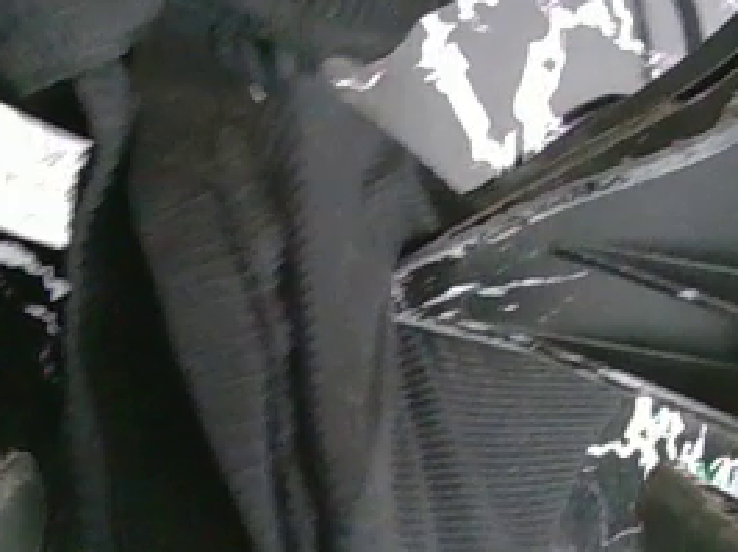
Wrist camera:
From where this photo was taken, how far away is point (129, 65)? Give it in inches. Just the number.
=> 6
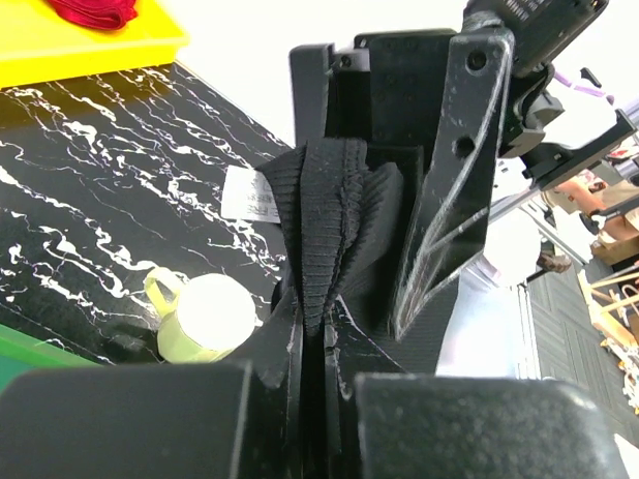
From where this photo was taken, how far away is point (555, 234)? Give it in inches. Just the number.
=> 53
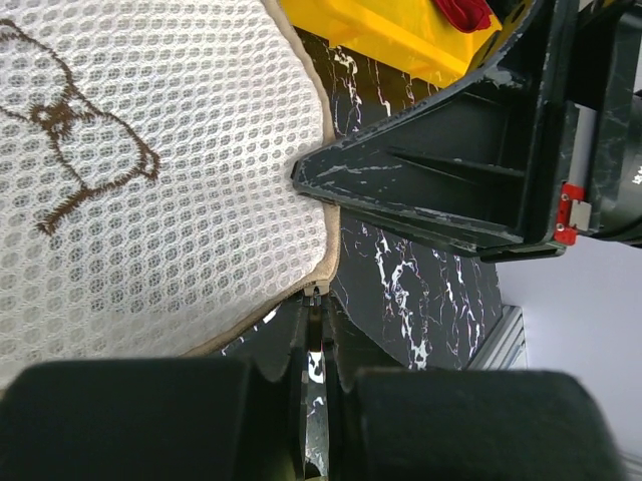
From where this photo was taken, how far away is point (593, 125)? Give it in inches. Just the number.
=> 5
